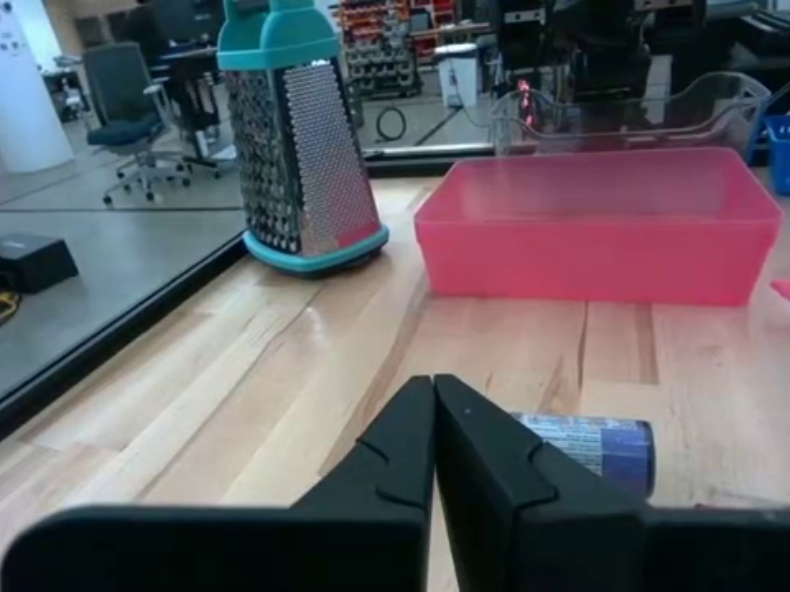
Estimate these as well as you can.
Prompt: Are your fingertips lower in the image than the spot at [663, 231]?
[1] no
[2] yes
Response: [2]

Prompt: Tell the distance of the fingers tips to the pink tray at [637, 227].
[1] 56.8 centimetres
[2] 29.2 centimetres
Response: [2]

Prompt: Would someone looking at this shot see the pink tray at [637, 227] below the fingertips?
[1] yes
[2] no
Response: [2]

